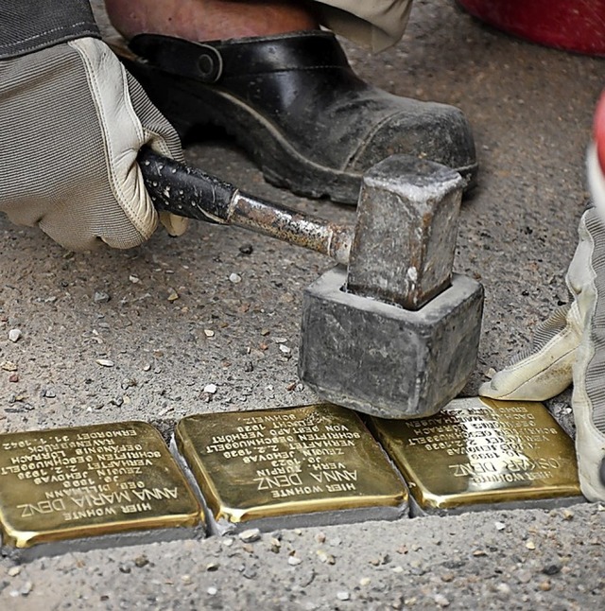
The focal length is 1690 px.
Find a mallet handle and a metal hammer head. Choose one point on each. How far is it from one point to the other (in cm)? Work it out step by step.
Mallet handle: pixel (237, 206), depth ~ 88.5 cm
Metal hammer head: pixel (406, 231), depth ~ 83.1 cm
Difference in the image plane ~ 8.6 cm
Depth difference = 88.5 - 83.1 = 5.4 cm
Distance = sqrt(difference in the image plane**2 + depth difference**2) = sqrt(8.6**2 + 5.4**2) = 10.2 cm
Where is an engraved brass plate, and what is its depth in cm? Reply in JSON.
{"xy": [286, 462], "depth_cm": 86.6}
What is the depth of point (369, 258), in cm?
84.6
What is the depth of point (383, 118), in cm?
109.6
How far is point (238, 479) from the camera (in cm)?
85.0
